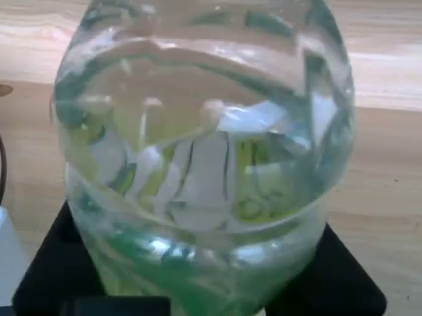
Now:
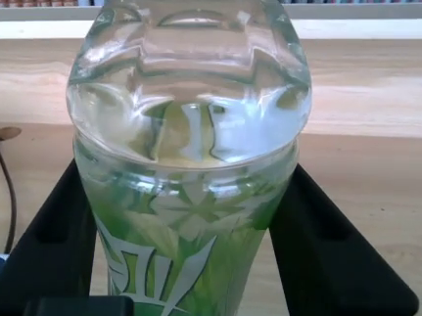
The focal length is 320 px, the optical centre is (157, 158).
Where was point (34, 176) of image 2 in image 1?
[27, 134]
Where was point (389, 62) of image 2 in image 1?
[410, 27]
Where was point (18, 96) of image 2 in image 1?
[9, 51]
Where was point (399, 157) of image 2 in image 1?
[411, 129]
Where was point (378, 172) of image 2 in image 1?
[390, 144]
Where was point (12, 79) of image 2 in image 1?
[3, 31]
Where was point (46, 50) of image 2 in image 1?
out of view
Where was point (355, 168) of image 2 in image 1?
[366, 139]
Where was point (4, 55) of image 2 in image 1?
out of view
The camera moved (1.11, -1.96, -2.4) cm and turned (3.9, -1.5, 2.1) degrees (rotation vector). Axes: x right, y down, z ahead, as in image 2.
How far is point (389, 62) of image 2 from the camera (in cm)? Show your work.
Match in image 1: (410, 27)
Lens distortion: small
With the camera's turn undone = (410, 27) rotated by (-3.9, 1.5, -2.1) degrees = (412, 40)
Shift in x = 412 − 389 = 23 px
Pixels from centre = 412 − 157 = 255 px
Depth = (focal length × move right − pixels from centre × move ahead) ÷ shift = (320 × 1.11 − 255 × (-2.4)) ÷ 23 = (355.2 − (-612)) ÷ 23 = 967.2 ÷ 23 = 42.1 cm
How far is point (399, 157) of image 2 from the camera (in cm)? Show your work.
Match in image 1: (411, 129)
Lens distortion: small
With the camera's turn undone = (411, 129) rotated by (-3.9, 1.5, -2.1) degrees = (423, 141)
Shift in x = 423 − 399 = 24 px
Pixels from centre = 423 − 157 = 266 px
Depth = (focal length × move right − pixels from centre × move ahead) ÷ shift = (320 × 1.11 − 266 × (-2.4)) ÷ 24 = (355.2 − (-638.4)) ÷ 24 = 993.6 ÷ 24 = 41.4 cm
